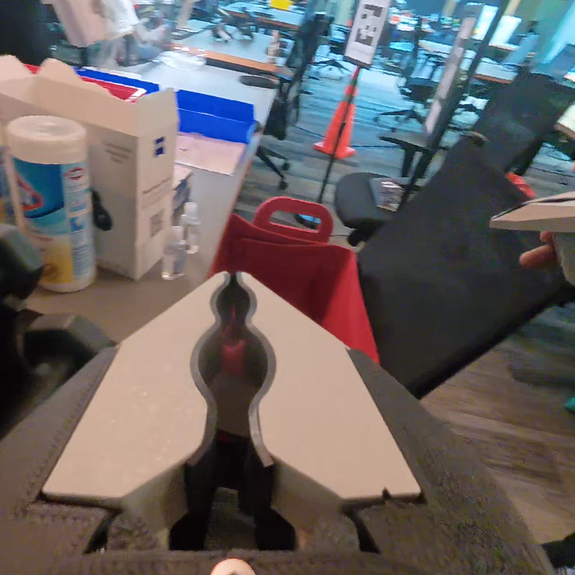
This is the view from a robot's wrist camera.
Q1. How far away does the surface at (90, 339) sit from the point where this was shot?
A1. Approximately 335 mm.

Q2. I want to know how far the surface at (306, 359) is from the camera.
A2. 93 mm, roughly.

Q3. How far away from the viewer does the surface at (447, 387) sit?
A3. 1718 mm, roughly.

Q4. Which is farther away in this picture, the surface at (449, 304) or the surface at (97, 125)?
A4. Probably the surface at (449, 304).

Q5. From where this photo was taken, how far away is the surface at (523, 45)?
A5. Close to 5571 mm.

